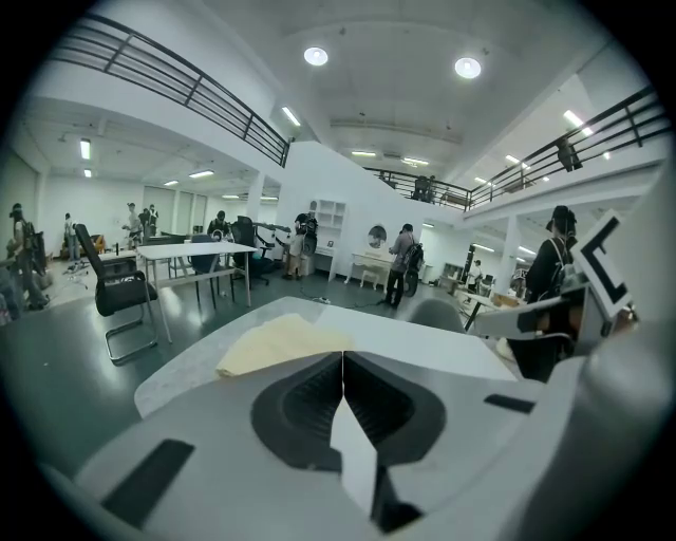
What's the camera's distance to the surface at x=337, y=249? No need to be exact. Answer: Looks like 3.6 m.
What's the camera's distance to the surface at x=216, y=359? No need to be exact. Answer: Looks like 0.3 m.
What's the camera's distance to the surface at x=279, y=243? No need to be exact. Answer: Looks like 3.5 m.
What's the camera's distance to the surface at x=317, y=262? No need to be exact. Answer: Looks like 4.2 m.
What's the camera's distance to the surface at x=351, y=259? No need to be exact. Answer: Looks like 3.6 m.
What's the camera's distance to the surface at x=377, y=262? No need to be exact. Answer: Looks like 3.5 m.
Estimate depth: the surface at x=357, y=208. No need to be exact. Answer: About 3.7 m from the camera.
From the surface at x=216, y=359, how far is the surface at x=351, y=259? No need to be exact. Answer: 3.4 m or so.
